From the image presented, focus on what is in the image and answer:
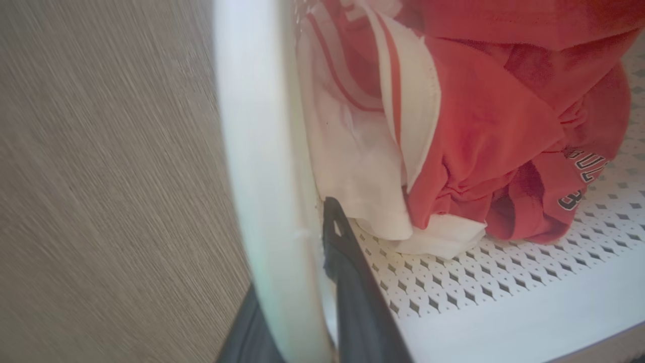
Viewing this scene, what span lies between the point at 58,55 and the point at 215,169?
130mm

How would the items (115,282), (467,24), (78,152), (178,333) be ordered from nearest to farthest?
(467,24), (78,152), (115,282), (178,333)

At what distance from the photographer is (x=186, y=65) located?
0.18 metres

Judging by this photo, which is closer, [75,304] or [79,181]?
[79,181]

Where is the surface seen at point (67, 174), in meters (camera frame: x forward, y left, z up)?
(0.188, 0.201, -0.001)

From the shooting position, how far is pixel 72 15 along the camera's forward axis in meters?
0.15

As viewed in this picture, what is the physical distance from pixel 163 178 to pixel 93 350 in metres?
0.23

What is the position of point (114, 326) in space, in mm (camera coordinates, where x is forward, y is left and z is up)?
(246, 215, -160)

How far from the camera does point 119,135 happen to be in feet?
0.60

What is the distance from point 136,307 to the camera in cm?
24.0

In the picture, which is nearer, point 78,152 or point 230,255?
point 78,152

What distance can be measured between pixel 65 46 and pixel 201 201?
0.14 meters

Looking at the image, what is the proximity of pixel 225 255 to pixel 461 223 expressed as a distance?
202 millimetres

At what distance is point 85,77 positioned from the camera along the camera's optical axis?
0.17 m

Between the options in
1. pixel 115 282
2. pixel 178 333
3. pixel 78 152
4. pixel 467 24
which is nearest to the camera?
pixel 467 24

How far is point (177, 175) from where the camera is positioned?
20.1 centimetres

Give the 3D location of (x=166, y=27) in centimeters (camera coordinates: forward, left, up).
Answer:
(16.6, 10.7, 10.0)

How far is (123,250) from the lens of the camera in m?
0.22

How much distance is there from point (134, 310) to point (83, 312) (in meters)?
0.05

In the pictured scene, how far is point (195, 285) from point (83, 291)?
105 millimetres

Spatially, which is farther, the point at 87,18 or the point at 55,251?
the point at 55,251

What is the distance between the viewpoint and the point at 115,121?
0.18 meters

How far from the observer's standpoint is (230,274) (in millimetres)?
243
